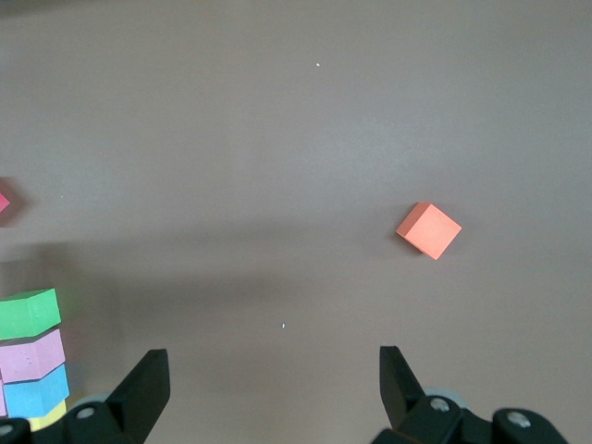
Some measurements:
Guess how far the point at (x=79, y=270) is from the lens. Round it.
~61 cm
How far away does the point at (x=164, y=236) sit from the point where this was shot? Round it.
~60 cm
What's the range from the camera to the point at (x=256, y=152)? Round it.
~58 cm
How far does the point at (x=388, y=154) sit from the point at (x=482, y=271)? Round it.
~25 cm
